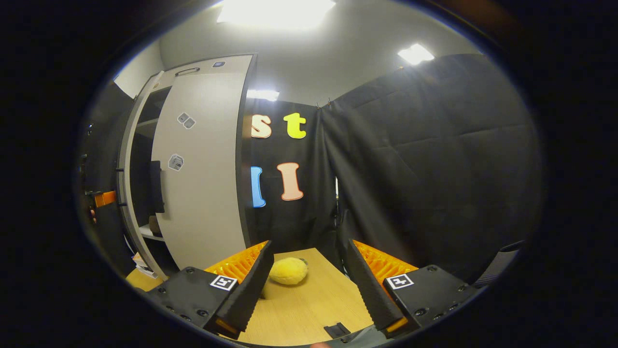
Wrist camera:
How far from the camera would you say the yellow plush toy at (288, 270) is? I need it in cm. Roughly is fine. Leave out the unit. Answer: 52
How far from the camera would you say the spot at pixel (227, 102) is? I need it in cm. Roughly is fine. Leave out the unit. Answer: 35
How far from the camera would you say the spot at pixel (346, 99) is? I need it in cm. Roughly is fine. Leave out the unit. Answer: 103
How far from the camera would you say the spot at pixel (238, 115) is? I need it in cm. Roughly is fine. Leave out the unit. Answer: 37
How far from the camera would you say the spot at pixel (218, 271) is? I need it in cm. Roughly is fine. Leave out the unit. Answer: 8
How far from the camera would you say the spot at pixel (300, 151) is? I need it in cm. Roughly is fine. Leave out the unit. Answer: 120
